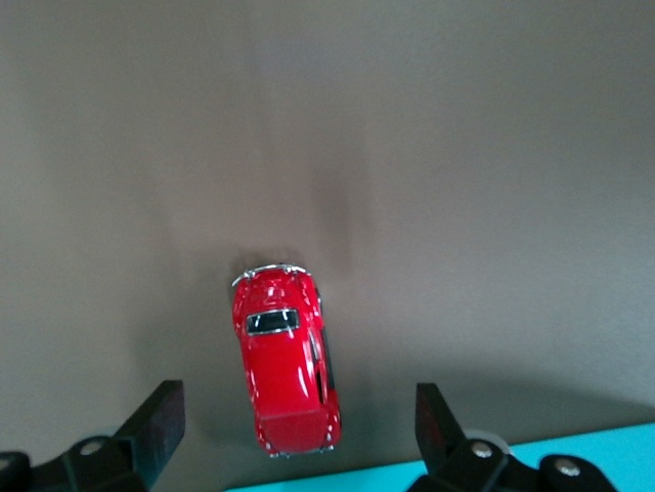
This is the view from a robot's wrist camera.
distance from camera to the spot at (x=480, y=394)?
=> 22.0 cm
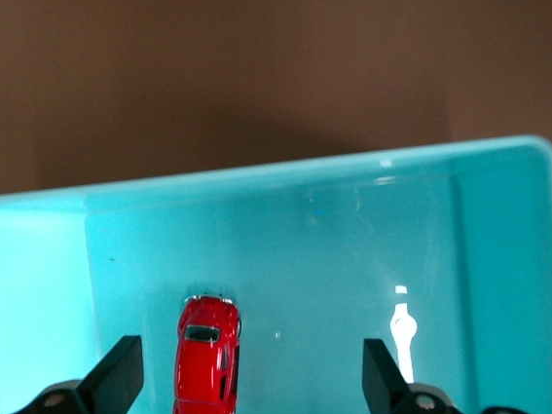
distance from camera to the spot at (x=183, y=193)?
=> 25.9 cm
